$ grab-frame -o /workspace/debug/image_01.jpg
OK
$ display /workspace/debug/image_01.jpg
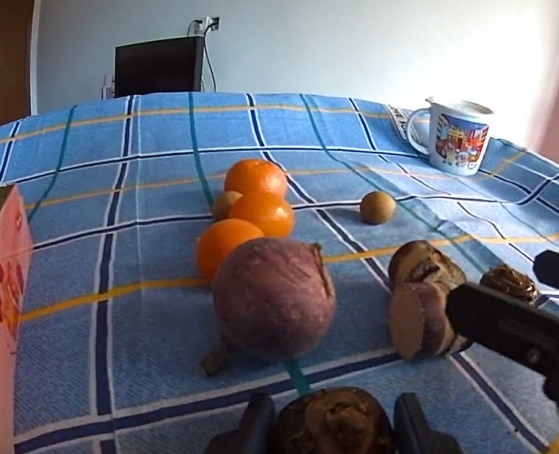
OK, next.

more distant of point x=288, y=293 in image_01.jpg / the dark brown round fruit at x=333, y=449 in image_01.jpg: point x=288, y=293 in image_01.jpg
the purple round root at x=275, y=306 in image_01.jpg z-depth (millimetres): 120
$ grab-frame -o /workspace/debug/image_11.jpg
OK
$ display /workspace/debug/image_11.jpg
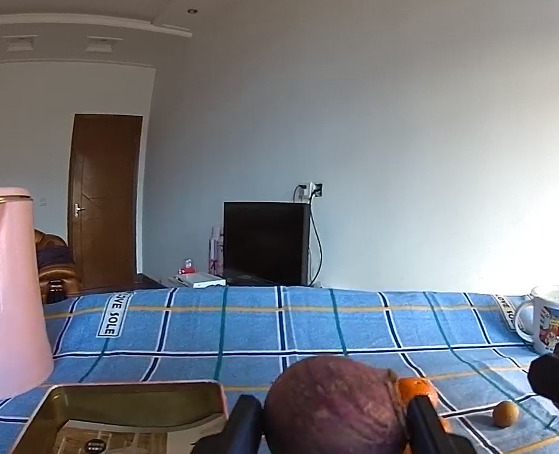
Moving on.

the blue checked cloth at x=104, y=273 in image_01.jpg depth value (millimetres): 191
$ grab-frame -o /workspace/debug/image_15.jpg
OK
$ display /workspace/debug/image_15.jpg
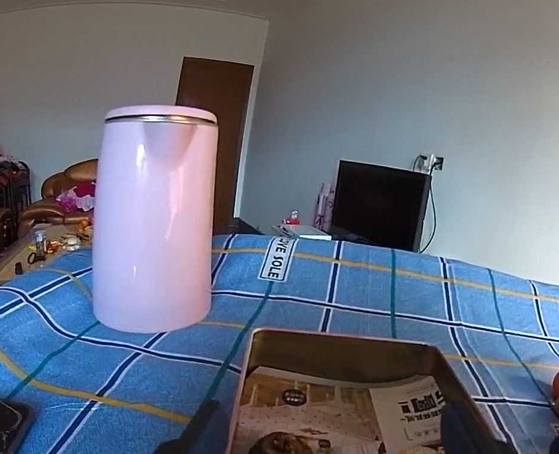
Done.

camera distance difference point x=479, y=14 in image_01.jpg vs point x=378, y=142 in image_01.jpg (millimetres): 430
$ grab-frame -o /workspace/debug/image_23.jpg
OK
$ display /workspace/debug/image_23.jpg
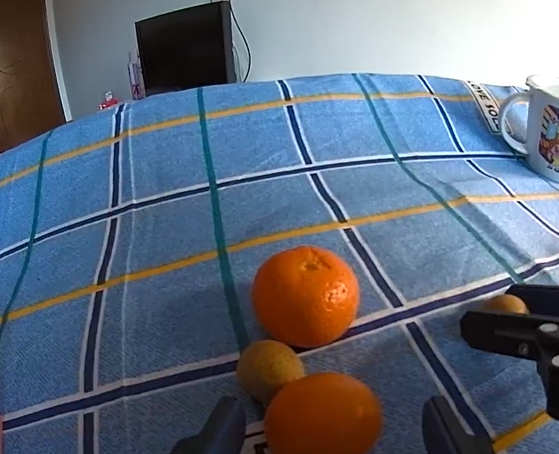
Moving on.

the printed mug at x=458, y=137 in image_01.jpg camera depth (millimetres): 433
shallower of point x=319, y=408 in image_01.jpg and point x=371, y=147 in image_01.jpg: point x=319, y=408 in image_01.jpg
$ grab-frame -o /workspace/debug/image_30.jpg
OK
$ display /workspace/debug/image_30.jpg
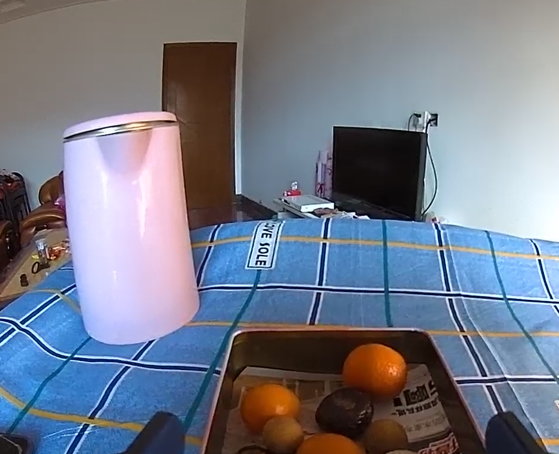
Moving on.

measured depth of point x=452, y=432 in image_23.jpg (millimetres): 78
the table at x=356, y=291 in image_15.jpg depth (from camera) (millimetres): 449
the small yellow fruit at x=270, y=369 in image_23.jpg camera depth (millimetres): 125
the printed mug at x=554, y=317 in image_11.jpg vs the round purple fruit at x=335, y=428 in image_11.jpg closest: round purple fruit
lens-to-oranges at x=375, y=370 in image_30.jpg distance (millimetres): 225
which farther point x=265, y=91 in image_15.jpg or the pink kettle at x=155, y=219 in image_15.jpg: point x=265, y=91 in image_15.jpg
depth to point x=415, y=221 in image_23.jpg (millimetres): 228
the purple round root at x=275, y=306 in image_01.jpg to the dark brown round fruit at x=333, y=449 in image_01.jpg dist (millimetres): 51
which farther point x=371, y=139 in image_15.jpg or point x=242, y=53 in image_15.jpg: point x=242, y=53 in image_15.jpg
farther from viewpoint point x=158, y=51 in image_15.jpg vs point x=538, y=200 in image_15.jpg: point x=158, y=51 in image_15.jpg
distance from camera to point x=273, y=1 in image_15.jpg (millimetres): 3625
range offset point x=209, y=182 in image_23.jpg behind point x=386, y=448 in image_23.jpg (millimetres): 168
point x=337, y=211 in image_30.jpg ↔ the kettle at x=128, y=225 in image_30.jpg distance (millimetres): 1907
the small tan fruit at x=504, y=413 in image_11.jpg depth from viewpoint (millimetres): 252
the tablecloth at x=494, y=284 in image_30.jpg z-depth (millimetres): 403
